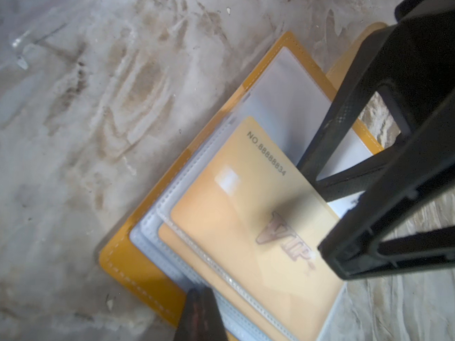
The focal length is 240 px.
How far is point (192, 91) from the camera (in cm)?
12.1
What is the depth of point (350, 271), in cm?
8.1
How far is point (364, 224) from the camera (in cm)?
7.2
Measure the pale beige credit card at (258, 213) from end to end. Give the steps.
Actual span ≈ 8.4 cm
Endpoints: (207, 165), (340, 290)
Span in pixels = √((340 − 207)² + (290 − 165)²) = 183 px
